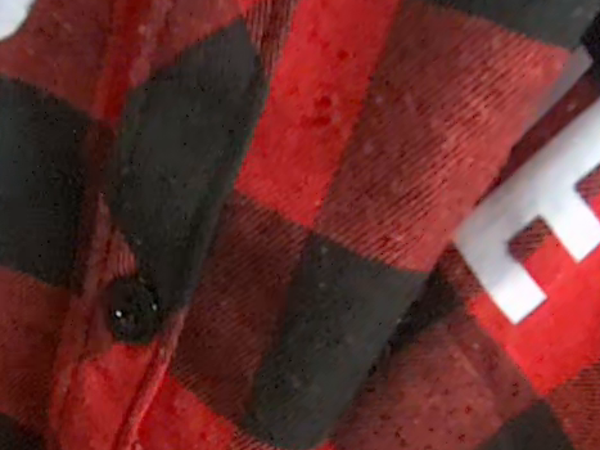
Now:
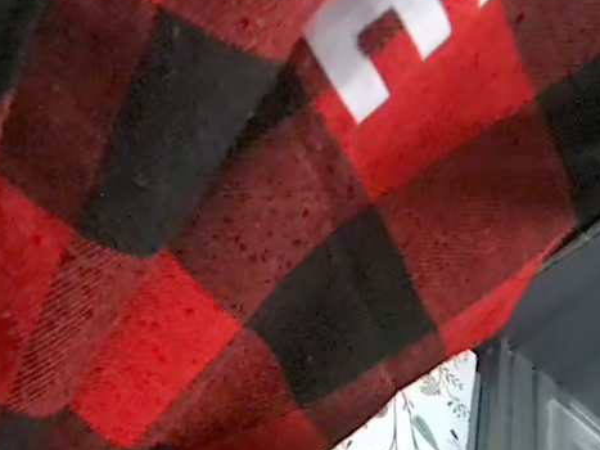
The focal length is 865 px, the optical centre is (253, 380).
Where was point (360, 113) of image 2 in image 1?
[516, 314]
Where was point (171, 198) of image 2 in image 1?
[325, 398]
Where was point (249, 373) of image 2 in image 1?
out of view
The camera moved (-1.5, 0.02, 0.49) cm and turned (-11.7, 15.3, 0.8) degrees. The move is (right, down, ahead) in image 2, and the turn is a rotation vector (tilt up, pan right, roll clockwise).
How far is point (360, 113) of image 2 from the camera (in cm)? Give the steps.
Match in image 1: (516, 314)
Lens distortion: small, but non-square pixels can throw off triangulation
Depth by eye: about 16.1 cm
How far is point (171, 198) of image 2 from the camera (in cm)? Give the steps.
Match in image 1: (325, 398)
Lens distortion: small, but non-square pixels can throw off triangulation
Depth by eye: about 14.8 cm
